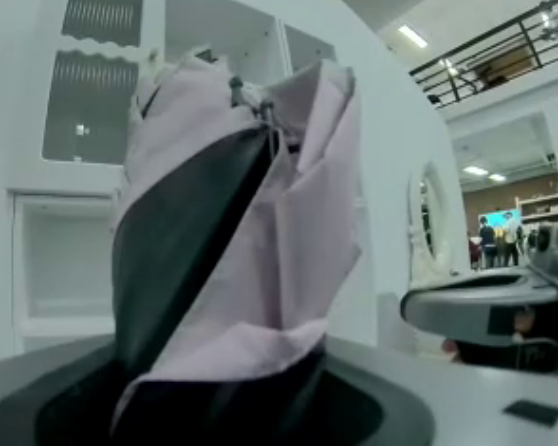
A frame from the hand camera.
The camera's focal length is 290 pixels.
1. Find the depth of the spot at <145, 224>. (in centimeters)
8.0 cm.
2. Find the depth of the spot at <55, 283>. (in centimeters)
56.8 cm.
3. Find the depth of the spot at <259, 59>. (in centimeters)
89.9 cm.
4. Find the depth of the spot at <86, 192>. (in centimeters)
43.2 cm.
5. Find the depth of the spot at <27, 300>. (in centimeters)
40.3 cm.
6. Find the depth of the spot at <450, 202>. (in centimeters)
202.9 cm.
